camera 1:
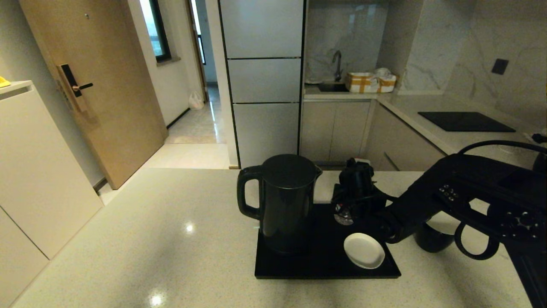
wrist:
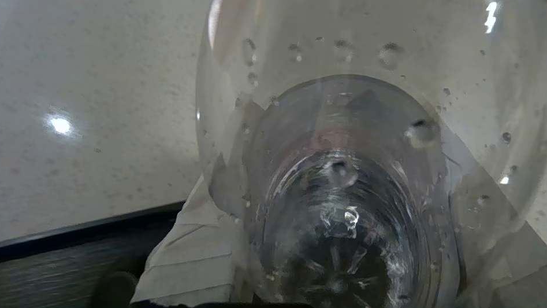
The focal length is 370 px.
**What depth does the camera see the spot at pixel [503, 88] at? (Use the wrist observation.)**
approximately 0.186m

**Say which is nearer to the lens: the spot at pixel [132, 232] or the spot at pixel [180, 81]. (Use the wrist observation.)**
the spot at pixel [132, 232]

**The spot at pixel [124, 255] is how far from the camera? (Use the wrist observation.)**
approximately 0.211m

